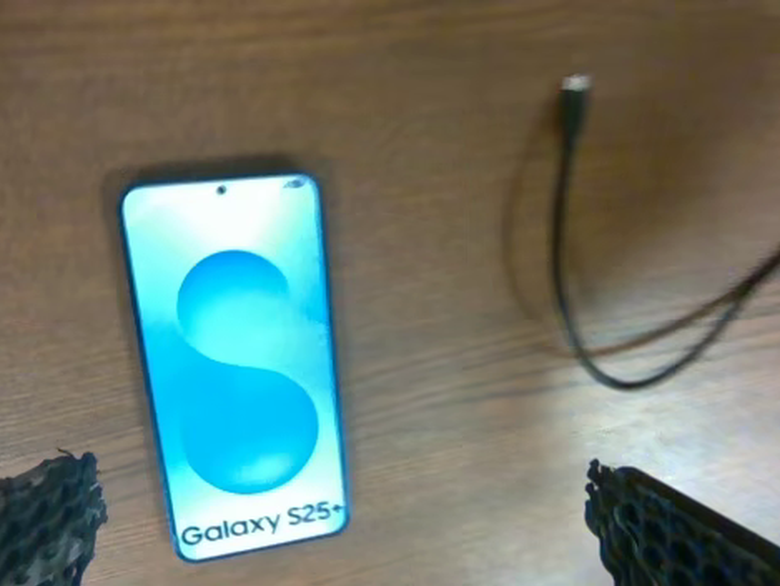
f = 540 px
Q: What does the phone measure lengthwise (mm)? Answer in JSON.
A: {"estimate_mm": 156}
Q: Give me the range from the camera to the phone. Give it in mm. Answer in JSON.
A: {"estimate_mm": 209}
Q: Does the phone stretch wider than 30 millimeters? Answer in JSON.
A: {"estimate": true}
